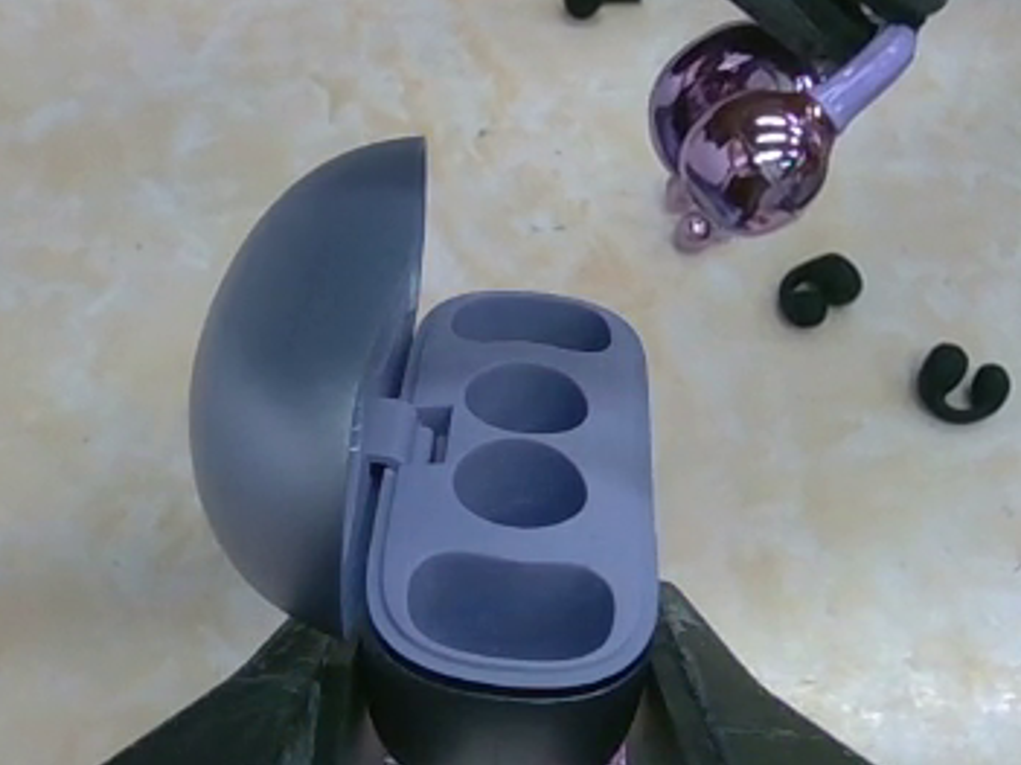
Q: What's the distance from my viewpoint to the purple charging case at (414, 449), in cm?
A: ~12.5 centimeters
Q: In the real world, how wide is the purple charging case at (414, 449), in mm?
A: ~56 millimeters
